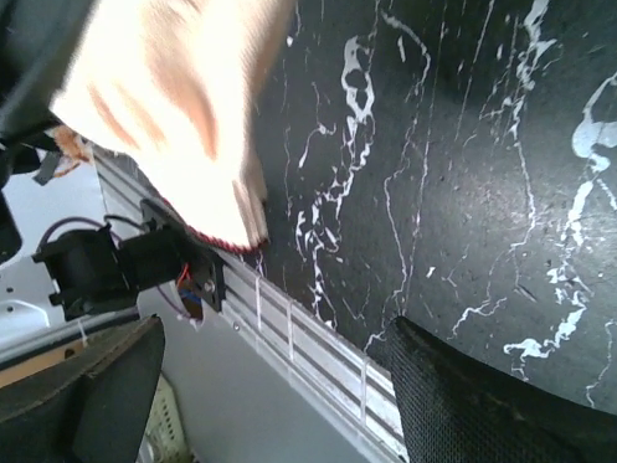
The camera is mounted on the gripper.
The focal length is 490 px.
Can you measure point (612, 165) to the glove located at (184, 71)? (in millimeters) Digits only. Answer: 153
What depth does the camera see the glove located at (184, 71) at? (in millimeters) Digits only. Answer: 155
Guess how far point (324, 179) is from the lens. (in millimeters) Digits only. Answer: 318
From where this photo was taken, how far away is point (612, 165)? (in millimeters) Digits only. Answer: 181
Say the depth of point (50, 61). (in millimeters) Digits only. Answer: 159
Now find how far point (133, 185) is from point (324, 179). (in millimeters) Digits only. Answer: 418
